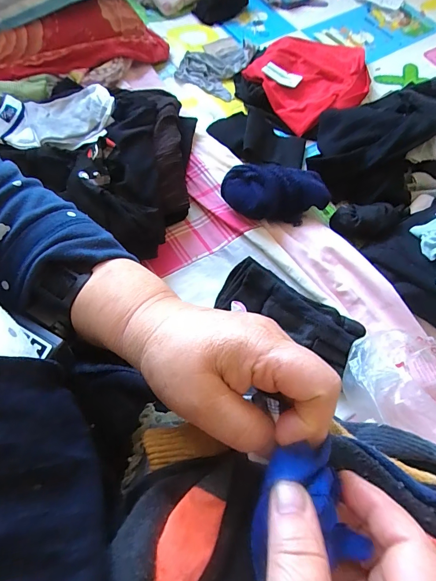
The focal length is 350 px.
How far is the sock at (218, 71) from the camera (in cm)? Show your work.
Endpoints: (231, 38), (203, 90)
Real size ≈ 14.6 cm
Size in the image = √((231 - 203)² + (90 - 38)²) = 59 px
Distance from the camera = focal length · real size / size in the image = 350 · 14.6 / 59 = 86.6 cm
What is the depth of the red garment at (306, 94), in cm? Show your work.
Endpoints: (280, 120), (363, 49)
Real size ≈ 25.2 cm
Size in the image = √((363 - 280)² + (120 - 49)²) = 109 px
Distance from the camera = focal length · real size / size in the image = 350 · 25.2 / 109 = 80.9 cm
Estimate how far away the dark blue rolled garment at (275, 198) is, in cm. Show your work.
Endpoints: (221, 187), (330, 200)
Real size ≈ 18.8 cm
Size in the image = √((330 - 221)² + (200 - 187)²) = 110 px
Distance from the camera = focal length · real size / size in the image = 350 · 18.8 / 110 = 59.8 cm
